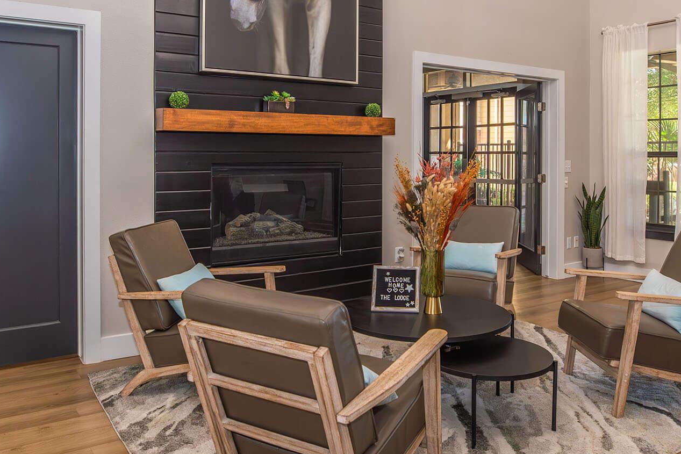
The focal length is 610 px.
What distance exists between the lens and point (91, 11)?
3.65 m

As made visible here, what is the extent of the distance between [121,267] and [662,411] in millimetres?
2926

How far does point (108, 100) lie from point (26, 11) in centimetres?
70

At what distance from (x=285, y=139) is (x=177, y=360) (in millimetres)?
1848

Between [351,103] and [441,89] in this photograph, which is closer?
[351,103]

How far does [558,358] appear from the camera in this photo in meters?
4.08

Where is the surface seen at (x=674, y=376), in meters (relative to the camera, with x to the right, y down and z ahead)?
(1.69, 0.74, 3.25)

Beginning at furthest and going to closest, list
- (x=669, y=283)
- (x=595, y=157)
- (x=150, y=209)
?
(x=595, y=157) > (x=150, y=209) > (x=669, y=283)

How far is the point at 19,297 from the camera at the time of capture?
3763mm

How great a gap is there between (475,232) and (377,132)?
3.55ft

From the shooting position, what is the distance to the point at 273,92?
435 centimetres

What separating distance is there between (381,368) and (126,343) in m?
2.25

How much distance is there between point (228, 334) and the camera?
6.20ft

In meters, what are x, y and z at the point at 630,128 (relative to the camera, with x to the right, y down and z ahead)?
(2.98, -1.04, 6.26)

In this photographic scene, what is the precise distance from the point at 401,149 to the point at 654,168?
2.87 meters

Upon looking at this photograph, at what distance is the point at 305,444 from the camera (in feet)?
6.45

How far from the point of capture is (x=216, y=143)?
4191 mm

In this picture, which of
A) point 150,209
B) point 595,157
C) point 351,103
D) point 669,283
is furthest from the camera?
point 595,157

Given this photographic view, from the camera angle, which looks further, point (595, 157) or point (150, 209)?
point (595, 157)

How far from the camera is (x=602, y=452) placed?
2.86 meters

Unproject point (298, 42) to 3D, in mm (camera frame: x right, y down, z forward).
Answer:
(-316, -1392, 4424)

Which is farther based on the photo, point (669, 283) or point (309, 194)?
point (309, 194)

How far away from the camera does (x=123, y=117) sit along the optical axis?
3.86 meters
